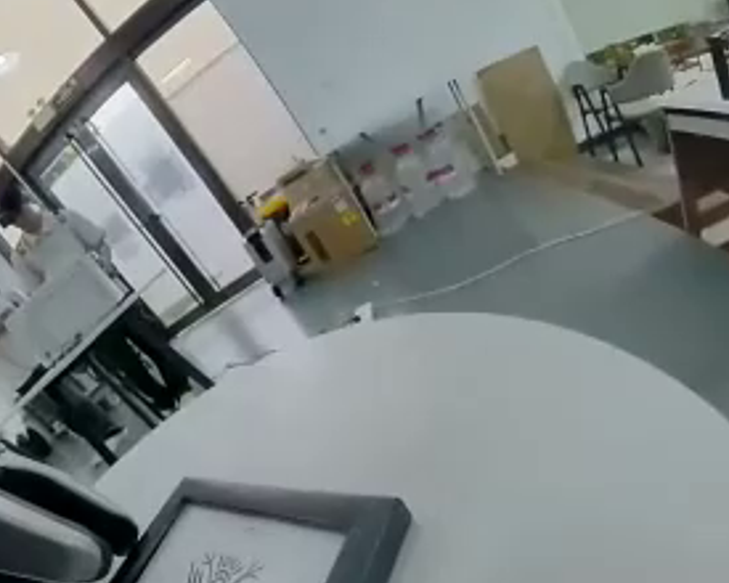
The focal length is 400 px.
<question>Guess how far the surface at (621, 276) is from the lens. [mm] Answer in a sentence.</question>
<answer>The camera is separated from the surface at (621, 276) by 1295 mm.</answer>
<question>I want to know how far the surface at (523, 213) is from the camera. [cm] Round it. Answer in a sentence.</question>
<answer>Seen from the camera, the surface at (523, 213) lies at a depth of 220 cm.</answer>
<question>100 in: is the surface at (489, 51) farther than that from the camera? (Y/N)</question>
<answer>Y.</answer>
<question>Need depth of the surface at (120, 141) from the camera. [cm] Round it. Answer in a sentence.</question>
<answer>From the lens, the surface at (120, 141) is about 353 cm away.</answer>
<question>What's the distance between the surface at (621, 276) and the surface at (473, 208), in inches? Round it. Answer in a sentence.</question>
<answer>The distance from the surface at (621, 276) to the surface at (473, 208) is 59 in.</answer>
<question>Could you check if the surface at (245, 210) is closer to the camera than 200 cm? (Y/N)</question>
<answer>N.</answer>
